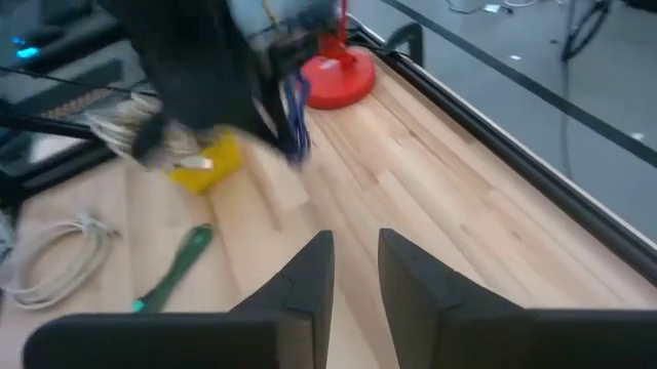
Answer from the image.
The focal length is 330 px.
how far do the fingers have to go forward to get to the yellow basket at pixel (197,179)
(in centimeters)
The yellow basket at pixel (197,179) is 38.1 centimeters ahead.
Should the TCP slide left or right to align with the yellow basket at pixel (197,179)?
I'm going with left.
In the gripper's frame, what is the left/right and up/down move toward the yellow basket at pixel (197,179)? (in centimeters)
Aligning the claw with the yellow basket at pixel (197,179) in the gripper's own frame takes 20.6 centimeters left and 11.3 centimeters down.
